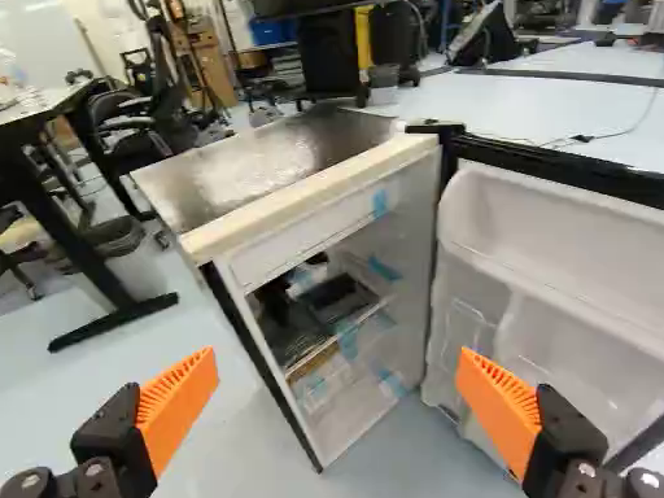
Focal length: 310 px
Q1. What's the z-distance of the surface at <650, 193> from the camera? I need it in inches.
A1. 13.4 in

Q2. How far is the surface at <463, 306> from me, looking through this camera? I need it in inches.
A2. 22.9 in

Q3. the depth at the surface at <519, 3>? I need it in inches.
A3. 254.4 in

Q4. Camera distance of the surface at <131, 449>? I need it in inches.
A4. 4.1 in

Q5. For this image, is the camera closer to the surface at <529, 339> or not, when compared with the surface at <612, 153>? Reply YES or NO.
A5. YES

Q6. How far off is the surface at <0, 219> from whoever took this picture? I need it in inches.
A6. 63.2 in

